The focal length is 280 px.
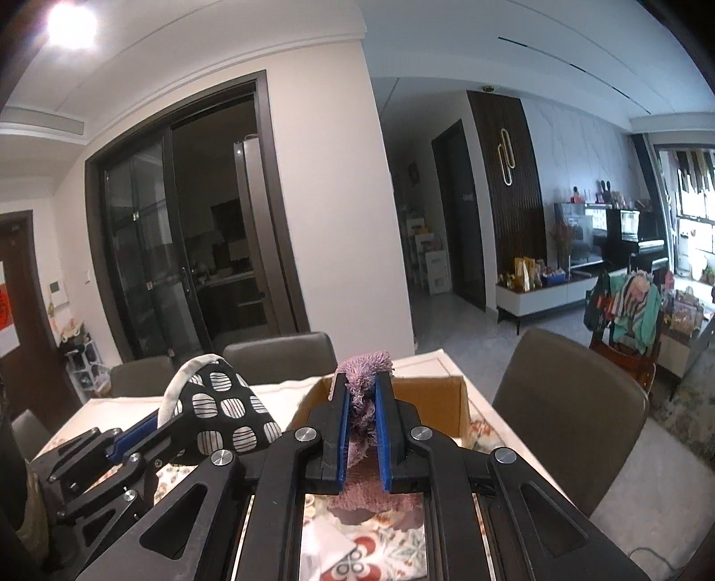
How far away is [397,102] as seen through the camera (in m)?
2.160

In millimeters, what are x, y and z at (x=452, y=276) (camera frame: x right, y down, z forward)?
(1231, -426, 3574)

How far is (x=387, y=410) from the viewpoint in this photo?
9.9 centimetres

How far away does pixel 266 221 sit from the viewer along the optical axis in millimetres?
1474

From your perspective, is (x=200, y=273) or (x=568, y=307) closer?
(x=568, y=307)

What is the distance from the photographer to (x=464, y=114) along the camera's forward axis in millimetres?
2058

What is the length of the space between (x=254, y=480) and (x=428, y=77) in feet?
8.414

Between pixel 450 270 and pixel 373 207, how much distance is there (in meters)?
2.466

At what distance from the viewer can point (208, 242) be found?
331.8 cm

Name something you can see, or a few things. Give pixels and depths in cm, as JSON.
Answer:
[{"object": "cardboard box", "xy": [447, 402], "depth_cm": 38.9}]

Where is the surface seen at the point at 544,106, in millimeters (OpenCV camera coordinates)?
(2000, -2209, 1888)

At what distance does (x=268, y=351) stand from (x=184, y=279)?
3.722 ft

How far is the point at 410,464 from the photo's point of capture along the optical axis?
0.075 meters

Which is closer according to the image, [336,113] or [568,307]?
[336,113]

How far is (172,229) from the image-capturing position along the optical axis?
4.520 ft

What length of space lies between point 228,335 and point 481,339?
2.961m

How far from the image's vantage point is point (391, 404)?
103 millimetres

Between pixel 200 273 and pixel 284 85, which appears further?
pixel 200 273
